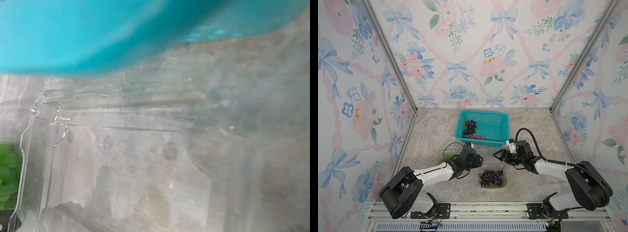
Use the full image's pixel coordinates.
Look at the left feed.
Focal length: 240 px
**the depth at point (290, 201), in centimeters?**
It's about 10.8 centimeters away.

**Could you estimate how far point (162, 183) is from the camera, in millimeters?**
Maybe 147 millimeters.

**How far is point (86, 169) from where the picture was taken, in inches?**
Roughly 7.7 inches.

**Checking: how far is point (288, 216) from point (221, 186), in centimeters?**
About 3.0 centimeters.

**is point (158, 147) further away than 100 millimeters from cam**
Yes.

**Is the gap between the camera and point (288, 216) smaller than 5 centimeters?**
No.

